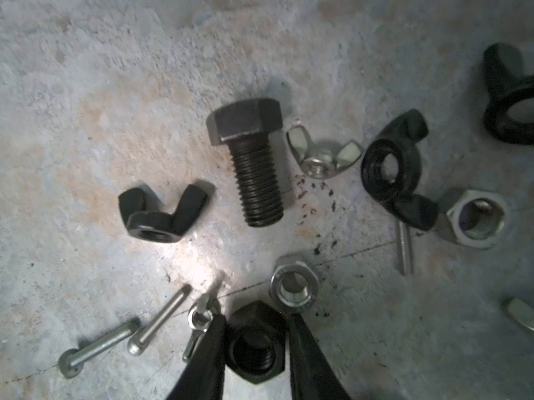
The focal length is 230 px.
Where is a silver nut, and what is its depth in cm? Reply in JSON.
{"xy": [295, 279], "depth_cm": 9.3}
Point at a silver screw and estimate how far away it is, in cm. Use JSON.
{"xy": [71, 362], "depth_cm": 10.5}
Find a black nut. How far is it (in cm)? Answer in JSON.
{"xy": [257, 325], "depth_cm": 8.4}
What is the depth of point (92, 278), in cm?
10.6
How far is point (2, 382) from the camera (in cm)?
11.7
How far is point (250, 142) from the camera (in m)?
0.075
